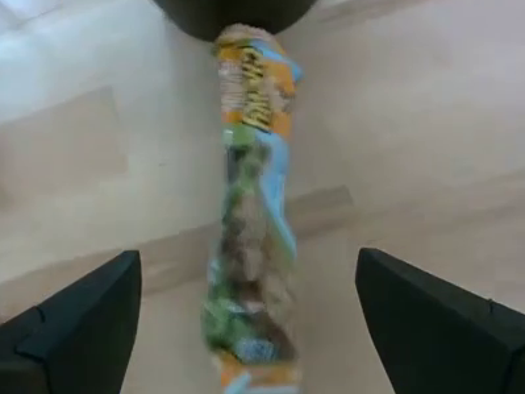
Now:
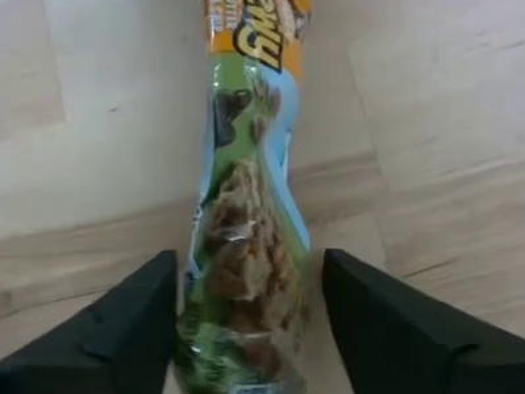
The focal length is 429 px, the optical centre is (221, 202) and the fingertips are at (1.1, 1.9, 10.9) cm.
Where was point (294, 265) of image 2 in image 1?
[283, 257]
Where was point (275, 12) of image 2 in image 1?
[267, 96]
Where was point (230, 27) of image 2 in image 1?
[237, 107]
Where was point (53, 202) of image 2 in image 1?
[118, 229]
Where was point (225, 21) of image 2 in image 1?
[233, 104]
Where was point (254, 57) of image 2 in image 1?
[252, 125]
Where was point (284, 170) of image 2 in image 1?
[279, 198]
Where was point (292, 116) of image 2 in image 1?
[284, 163]
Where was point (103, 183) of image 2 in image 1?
[154, 215]
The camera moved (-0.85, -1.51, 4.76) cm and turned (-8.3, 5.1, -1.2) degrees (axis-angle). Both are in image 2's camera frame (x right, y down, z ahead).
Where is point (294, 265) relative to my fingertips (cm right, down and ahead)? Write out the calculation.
In image 1: (283, 257)
Lens distortion: small
Without the rotation = (283, 257) rotated by (8.3, -5.1, 1.2) degrees = (244, 195)
Shift in y = 195 − 265 = -70 px
Pixels from centre = 195 − 202 = -7 px
Depth = (focal length × move down − pixels from centre × move ahead) ÷ shift = (429 × (-1.51) − (-7) × 4.76) ÷ (-70) = (-647.79 − (-33.32)) ÷ (-70) = -614.47 ÷ (-70) = 8.8 cm
Right of the camera = (x − centre x) × depth ÷ focal length = (294 − 221) × 8.8 ÷ 429 = 1.5 cm
Down from the camera = (y − centre y) × depth ÷ focal length = (265 − 202) × 8.8 ÷ 429 = 1.3 cm
Offset = (right, down, depth) − fingertips = (1.5, 1.3, 8.8) − (1.1, 1.9, 10.9) = (0.4, -0.6, -2.1) cm
Would the fingertips close on that exact spot? maybe
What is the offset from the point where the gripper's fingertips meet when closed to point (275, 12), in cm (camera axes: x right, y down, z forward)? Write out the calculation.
In image 1: (267, 96)
Lens distortion: small
Without the rotation = (267, 96) rotated by (8.3, -5.1, 1.2) degrees = (233, 29)
Shift in x = 233 − 275 = -42 px
Pixels from centre = 233 − 221 = 12 px
Depth = (focal length × move right − pixels from centre × move ahead) ÷ shift = (429 × (-0.85) − 12 × 4.76) ÷ (-42) = (-364.65 − 57.12) ÷ (-42) = -421.77 ÷ (-42) = 10.0 cm
Right of the camera = (x − centre x) × depth ÷ focal length = (275 − 221) × 10.0 ÷ 429 = 1.3 cm
Down from the camera = (y − centre y) × depth ÷ focal length = (12 − 202) × 10.0 ÷ 429 = -4.4 cm
Offset = (right, down, depth) − fingertips = (1.3, -4.4, 10.0) − (1.1, 1.9, 10.9) = (0.2, -6.3, -0.9) cm
Would the fingertips close on that exact spot? no
